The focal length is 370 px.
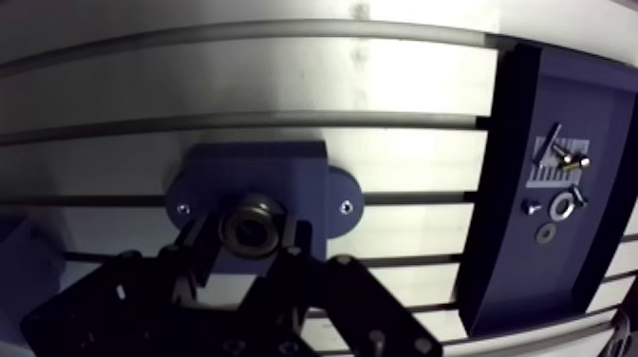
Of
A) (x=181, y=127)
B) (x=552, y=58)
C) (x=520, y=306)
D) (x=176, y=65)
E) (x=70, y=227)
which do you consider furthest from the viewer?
(x=520, y=306)

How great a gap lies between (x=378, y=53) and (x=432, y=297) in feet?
0.599

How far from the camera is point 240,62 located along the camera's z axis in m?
0.179

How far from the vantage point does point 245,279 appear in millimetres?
246

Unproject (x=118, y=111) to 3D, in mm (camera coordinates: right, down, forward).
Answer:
(-116, -45, 188)

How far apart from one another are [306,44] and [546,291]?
27.5 cm

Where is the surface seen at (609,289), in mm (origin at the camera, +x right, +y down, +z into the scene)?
(308, 106, 278)

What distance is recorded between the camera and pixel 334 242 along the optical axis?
0.233 meters

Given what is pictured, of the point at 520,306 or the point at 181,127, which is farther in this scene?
the point at 520,306

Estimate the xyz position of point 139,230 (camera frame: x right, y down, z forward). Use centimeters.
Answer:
(-12.0, 2.8, 22.6)

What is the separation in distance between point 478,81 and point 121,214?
0.240 metres

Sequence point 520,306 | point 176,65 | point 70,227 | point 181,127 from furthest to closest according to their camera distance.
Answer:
point 520,306 → point 70,227 → point 181,127 → point 176,65

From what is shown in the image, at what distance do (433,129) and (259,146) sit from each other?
0.323ft

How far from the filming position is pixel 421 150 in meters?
0.205

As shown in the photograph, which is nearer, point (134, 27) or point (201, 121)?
point (134, 27)

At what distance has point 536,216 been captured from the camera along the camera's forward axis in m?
0.223

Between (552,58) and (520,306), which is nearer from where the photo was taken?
(552,58)

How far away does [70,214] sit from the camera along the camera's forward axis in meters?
0.219

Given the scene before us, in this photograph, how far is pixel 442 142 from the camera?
20.3cm

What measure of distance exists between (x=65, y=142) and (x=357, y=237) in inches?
8.00

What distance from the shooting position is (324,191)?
0.615 ft

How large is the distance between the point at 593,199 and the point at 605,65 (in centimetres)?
11.3

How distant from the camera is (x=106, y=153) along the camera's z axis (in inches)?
7.88
